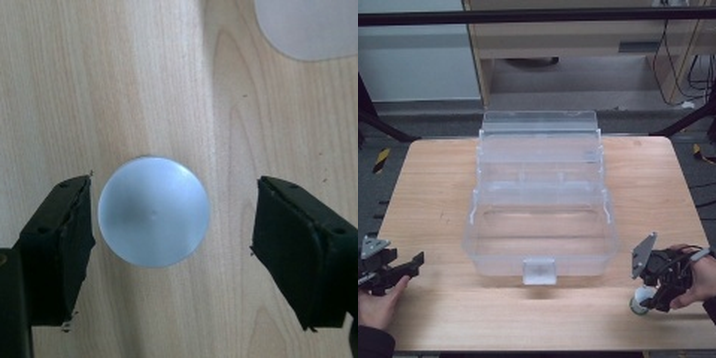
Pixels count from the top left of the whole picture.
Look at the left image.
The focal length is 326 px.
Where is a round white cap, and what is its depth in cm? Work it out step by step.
Location: (154, 211)
Opposite edges: (98, 201), (209, 223)
Apparent span = sqrt((209 - 98)^2 + (223 - 201)^2) = 113 px
True span: about 4.0 cm
Distance = focal length * true span / apparent span = 326 * 4.0 / 113 = 11.5 cm
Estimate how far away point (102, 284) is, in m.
0.173
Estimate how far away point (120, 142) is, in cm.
16.7
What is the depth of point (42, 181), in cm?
16.8
